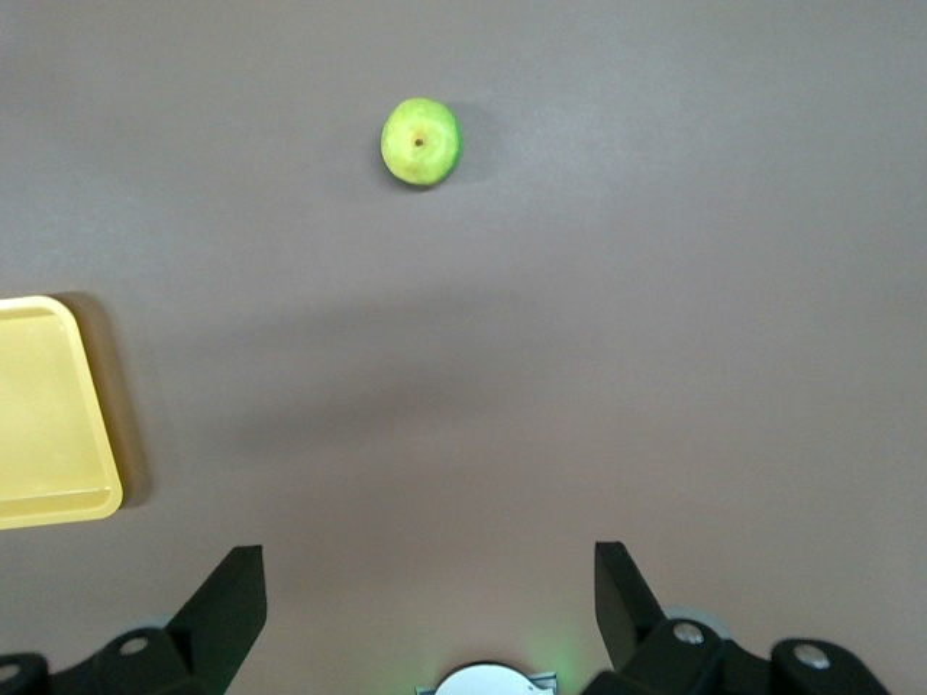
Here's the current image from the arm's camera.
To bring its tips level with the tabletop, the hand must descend 465 mm.
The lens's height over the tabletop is 610 mm.
